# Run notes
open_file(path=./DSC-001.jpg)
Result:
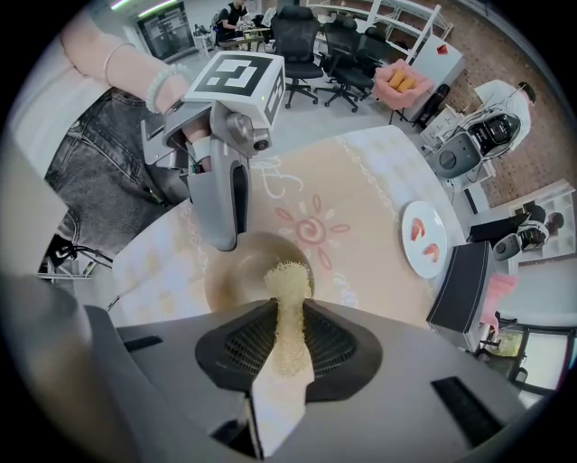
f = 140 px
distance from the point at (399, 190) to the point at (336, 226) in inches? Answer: 6.9
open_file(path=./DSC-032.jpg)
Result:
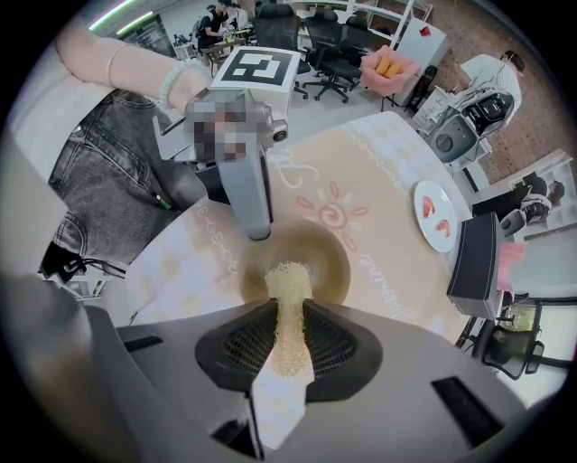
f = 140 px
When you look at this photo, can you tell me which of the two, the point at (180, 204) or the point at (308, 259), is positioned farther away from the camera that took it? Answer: point at (180, 204)
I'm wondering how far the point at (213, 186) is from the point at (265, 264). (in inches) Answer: 5.0
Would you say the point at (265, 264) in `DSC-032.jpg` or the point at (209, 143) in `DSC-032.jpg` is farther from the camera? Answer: point at (265, 264) in `DSC-032.jpg`
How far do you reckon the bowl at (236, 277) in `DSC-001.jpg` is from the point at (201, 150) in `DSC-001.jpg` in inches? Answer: 6.1
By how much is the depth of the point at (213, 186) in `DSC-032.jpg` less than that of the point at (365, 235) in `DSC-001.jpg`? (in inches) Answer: 1.5
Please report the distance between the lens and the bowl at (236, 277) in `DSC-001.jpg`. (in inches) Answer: 6.9
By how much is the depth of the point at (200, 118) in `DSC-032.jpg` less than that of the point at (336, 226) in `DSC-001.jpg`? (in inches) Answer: 4.7
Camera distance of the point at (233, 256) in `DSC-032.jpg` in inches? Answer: 7.4
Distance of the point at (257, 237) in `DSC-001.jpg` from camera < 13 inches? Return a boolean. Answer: true
